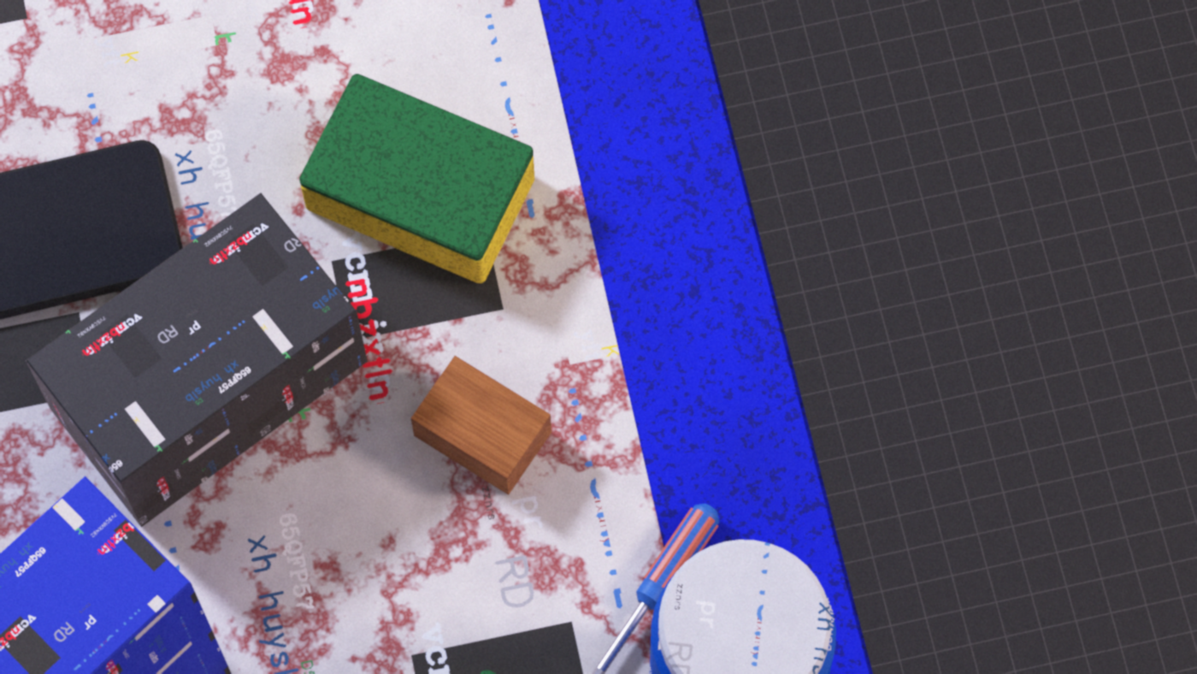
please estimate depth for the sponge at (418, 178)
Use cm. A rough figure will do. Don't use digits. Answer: one hundred sixty centimetres
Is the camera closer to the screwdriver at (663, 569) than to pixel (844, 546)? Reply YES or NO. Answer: YES
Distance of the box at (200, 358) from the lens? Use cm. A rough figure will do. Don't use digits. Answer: one hundred fifty-three centimetres
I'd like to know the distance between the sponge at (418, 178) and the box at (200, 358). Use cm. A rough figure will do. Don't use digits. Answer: fourteen centimetres
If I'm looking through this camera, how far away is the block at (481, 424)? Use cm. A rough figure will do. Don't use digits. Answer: one hundred fifty-seven centimetres
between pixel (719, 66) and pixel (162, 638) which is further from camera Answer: pixel (719, 66)
